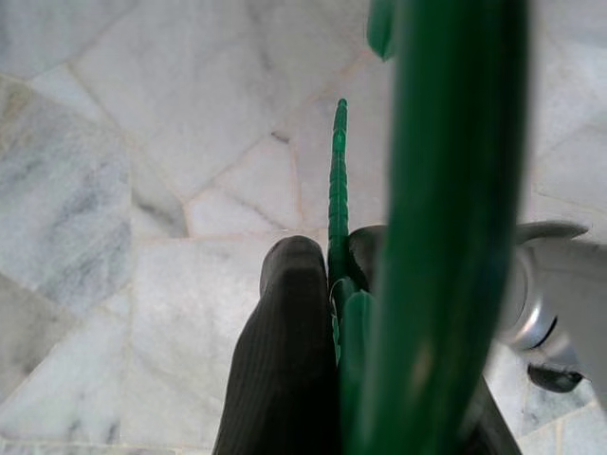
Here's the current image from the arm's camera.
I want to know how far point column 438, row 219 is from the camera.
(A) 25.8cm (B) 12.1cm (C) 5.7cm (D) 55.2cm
(B) 12.1cm
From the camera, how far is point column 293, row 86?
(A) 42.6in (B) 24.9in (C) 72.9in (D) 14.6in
(B) 24.9in
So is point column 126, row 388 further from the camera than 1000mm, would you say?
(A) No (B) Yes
(A) No
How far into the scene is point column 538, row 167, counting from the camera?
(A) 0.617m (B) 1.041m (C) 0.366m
(A) 0.617m
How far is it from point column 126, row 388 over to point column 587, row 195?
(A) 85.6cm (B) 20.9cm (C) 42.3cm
(A) 85.6cm
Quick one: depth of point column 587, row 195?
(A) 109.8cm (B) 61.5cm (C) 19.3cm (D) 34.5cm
(B) 61.5cm
